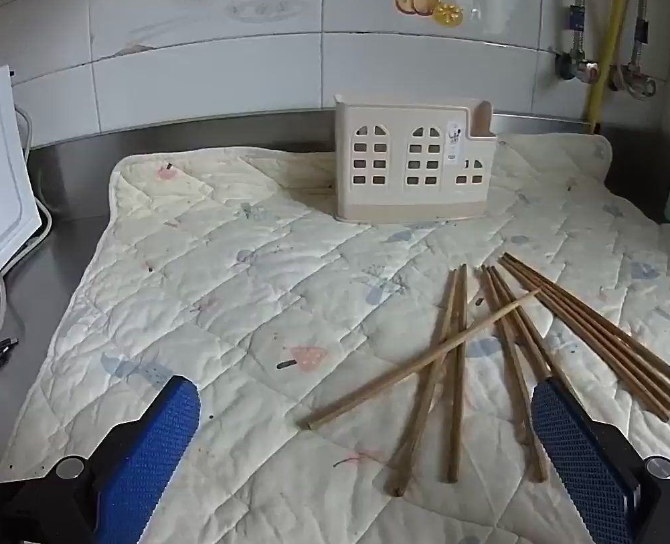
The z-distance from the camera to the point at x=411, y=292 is 36.8 centimetres.
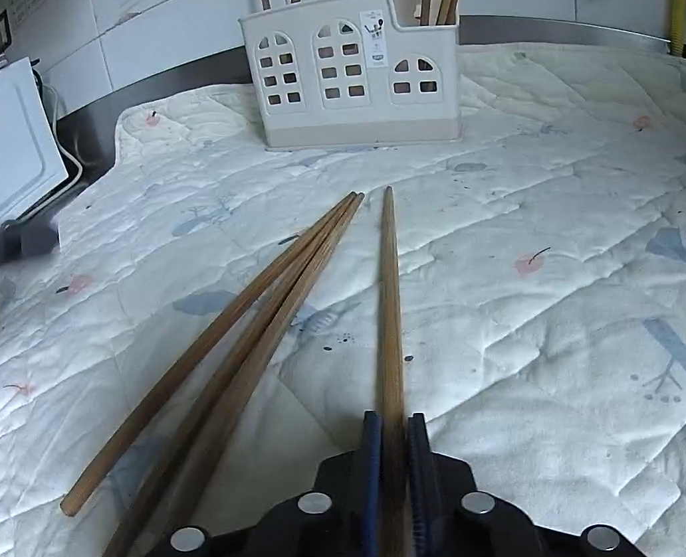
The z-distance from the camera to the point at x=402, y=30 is 28.7 centimetres.
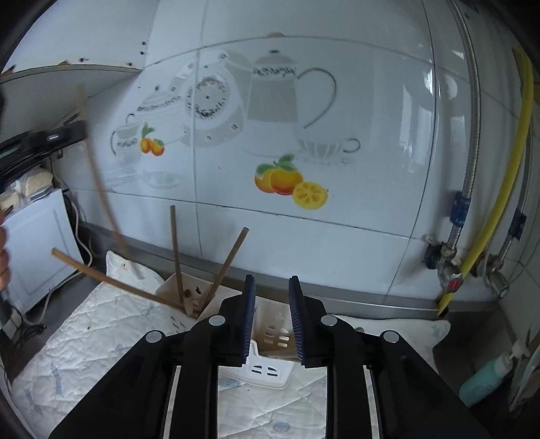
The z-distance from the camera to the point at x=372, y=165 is 22.6 centimetres.
